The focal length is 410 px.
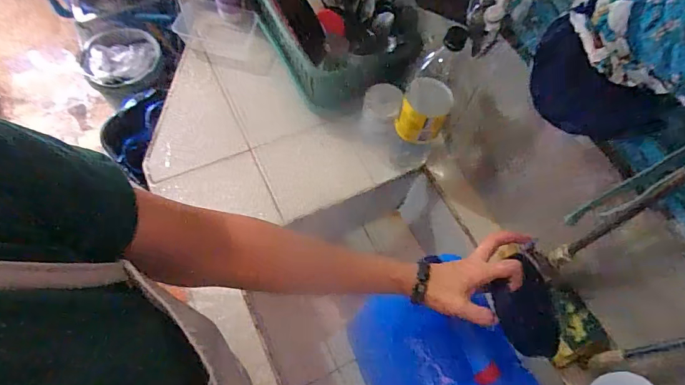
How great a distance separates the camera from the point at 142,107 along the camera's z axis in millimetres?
1160

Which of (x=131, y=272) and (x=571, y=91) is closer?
(x=131, y=272)

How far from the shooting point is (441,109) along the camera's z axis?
74.4 centimetres

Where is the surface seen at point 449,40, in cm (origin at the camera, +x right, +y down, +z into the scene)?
(15.1, -21.6, 58.7)

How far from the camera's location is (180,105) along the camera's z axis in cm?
85.0

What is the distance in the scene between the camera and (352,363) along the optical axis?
83.6 centimetres

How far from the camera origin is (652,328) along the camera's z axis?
56.4 centimetres

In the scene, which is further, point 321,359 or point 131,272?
point 321,359

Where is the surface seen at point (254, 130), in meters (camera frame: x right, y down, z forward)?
(-0.183, -0.127, 0.838)

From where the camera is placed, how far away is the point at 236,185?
2.685 ft

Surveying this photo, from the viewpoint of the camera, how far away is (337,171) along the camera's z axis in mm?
807

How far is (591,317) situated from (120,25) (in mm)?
1789

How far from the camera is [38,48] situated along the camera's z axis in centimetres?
198.0

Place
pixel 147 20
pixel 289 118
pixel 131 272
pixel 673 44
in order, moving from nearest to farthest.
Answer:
pixel 131 272
pixel 673 44
pixel 289 118
pixel 147 20

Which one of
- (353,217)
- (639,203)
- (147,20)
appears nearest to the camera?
(639,203)

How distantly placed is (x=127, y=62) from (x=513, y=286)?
1.572 m

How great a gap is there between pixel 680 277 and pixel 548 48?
0.326m

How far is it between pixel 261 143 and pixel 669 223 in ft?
2.166

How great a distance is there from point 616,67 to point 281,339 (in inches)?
29.19

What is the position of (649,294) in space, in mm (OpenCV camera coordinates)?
(412, 138, 557)

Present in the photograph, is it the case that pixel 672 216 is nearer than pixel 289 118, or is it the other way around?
pixel 672 216

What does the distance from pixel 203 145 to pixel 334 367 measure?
0.528 m

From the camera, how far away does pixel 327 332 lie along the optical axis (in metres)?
0.855
